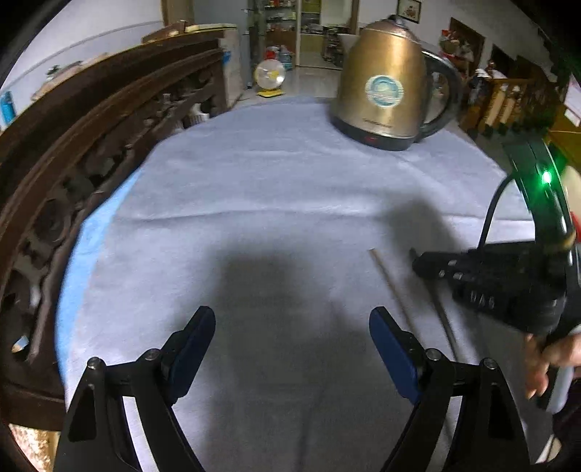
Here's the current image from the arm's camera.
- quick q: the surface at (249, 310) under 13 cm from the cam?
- No.
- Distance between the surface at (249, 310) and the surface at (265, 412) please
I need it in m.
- The distance is about 0.081 m.
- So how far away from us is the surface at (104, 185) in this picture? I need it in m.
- Estimated at 0.237 m.
